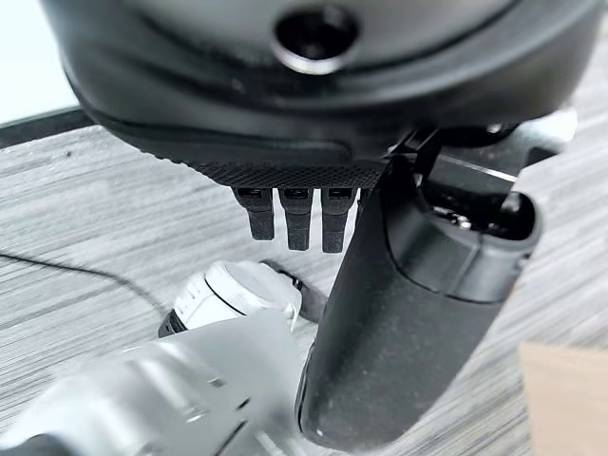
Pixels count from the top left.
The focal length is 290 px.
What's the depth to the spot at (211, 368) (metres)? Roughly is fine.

0.19 m.

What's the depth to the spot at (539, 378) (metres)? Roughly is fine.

0.57 m.

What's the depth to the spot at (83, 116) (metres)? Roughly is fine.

0.54 m.

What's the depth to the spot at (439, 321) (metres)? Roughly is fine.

0.06 m.

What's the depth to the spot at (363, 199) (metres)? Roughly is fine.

0.11 m.

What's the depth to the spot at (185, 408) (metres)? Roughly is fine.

0.16 m.

